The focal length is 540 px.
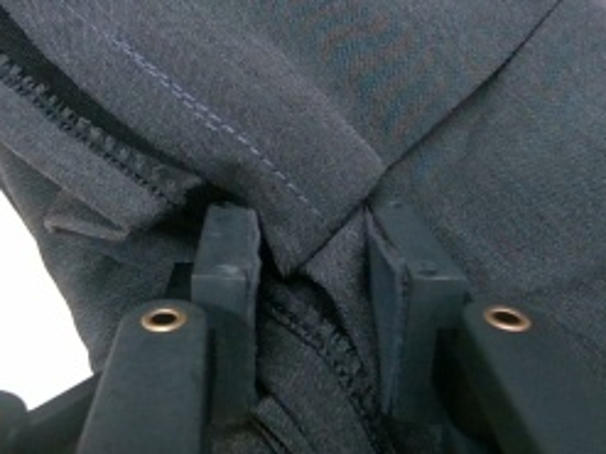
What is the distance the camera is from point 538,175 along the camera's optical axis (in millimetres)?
119

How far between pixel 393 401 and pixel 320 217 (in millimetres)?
35

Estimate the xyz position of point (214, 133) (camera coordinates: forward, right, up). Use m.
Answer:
(0.095, -0.016, 0.017)

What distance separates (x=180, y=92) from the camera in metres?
0.096

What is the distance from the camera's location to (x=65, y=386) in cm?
12.7

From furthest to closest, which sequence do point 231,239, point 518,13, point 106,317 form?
point 518,13
point 106,317
point 231,239

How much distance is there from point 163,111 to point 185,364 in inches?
2.01

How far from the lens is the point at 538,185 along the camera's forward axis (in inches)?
4.65

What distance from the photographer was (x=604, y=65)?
0.139 meters

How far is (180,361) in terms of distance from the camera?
6.2cm

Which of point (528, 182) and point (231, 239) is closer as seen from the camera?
point (231, 239)

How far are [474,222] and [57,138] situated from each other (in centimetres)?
8.7

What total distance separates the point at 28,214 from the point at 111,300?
2.8 cm

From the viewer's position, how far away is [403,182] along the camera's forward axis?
0.121 metres

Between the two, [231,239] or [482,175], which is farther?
[482,175]

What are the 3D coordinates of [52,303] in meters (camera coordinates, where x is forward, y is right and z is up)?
(0.138, -0.067, -0.020)

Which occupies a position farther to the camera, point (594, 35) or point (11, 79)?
point (594, 35)

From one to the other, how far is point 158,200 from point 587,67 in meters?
0.113

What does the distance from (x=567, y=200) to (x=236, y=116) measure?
71 millimetres

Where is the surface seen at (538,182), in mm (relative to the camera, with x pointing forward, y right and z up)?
(118, 50, 10)

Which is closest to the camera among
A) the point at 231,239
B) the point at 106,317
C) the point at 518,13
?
the point at 231,239

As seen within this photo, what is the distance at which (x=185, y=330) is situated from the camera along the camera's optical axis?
0.221 ft

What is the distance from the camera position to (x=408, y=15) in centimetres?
12.5
